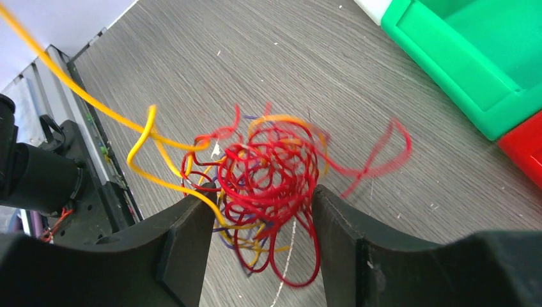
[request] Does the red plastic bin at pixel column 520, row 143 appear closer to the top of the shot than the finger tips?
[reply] yes
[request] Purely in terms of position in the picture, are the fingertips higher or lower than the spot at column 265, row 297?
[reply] higher
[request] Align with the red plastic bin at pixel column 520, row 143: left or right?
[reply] right
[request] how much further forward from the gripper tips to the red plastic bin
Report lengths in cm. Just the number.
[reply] 1.8
